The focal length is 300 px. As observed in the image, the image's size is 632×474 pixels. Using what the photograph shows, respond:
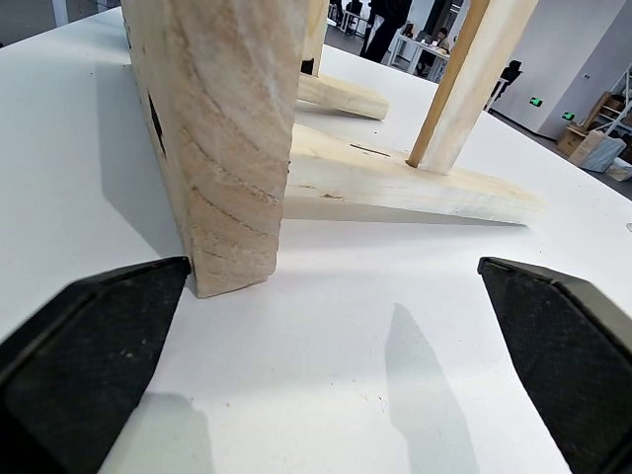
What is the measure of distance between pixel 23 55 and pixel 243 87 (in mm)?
280

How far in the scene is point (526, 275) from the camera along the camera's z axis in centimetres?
7.8

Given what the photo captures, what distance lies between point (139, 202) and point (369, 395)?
0.12 metres

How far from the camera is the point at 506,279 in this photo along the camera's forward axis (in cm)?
8.7

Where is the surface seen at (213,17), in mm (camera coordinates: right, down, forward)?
(-23, -47, 60)

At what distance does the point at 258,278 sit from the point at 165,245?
0.04 metres

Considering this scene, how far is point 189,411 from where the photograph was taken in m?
0.08

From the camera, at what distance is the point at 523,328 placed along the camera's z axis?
0.08 meters

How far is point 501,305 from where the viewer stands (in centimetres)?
8.9

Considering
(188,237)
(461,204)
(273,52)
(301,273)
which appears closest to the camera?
(273,52)

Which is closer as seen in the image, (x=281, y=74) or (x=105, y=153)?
(x=281, y=74)

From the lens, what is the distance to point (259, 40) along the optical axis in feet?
0.22

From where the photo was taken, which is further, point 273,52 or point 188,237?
point 188,237

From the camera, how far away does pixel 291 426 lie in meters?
0.09

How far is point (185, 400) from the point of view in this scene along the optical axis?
85mm

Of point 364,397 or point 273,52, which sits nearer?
point 273,52

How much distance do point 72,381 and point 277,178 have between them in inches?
2.64

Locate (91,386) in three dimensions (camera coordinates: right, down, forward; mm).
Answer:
(-48, 27, 61)

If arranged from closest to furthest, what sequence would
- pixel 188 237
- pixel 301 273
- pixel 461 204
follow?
pixel 188 237, pixel 301 273, pixel 461 204

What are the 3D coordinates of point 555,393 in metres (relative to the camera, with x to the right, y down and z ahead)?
(0.050, 0.032, 0.066)

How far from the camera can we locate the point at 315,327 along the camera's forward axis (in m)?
0.12

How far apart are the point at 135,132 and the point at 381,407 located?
0.20 meters

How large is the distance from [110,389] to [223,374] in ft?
0.11
